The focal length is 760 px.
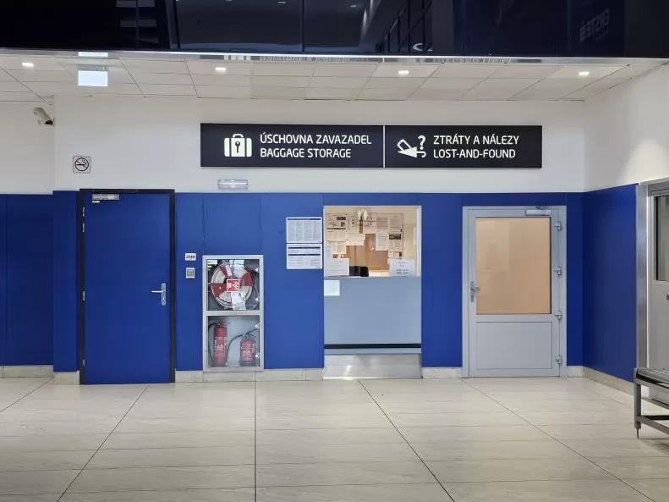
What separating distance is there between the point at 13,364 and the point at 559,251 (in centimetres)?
618

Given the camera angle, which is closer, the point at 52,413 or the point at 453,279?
the point at 52,413

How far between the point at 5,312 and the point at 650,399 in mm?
6572

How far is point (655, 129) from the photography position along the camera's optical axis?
6.86 m

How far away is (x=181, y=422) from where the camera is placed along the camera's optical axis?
20.4 ft

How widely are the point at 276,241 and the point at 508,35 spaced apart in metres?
3.20

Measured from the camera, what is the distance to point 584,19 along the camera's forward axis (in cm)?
653

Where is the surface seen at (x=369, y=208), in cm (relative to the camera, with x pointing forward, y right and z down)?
(894, 41, -50)

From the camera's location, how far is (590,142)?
826 cm

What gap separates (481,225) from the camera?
27.6 ft

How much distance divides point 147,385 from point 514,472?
4.38 m

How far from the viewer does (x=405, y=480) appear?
15.0 ft

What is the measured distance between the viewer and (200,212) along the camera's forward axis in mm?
8052

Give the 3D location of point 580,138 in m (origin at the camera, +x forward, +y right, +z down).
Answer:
(8.42, 2.72, -1.24)

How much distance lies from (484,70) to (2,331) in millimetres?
5815

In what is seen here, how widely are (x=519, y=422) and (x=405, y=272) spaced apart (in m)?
2.64

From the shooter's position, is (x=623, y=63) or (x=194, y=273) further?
(x=194, y=273)

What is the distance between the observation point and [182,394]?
24.3ft

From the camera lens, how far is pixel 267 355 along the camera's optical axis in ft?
26.7

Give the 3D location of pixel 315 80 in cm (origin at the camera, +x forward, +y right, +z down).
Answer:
(720, -19, -162)
